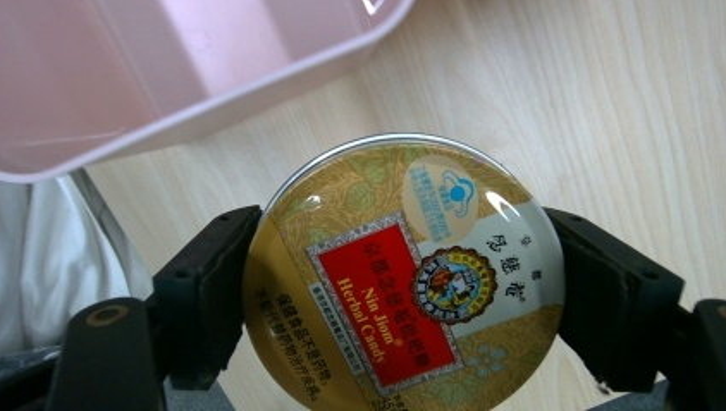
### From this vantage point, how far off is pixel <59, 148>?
Close to 0.233m.

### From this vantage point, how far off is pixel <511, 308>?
Close to 0.075m.

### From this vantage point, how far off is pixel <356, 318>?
Close to 0.075m.

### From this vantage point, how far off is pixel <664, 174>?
Close to 0.266m.

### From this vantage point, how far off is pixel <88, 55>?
Close to 0.223m.

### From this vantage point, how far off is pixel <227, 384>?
Close to 0.284m.

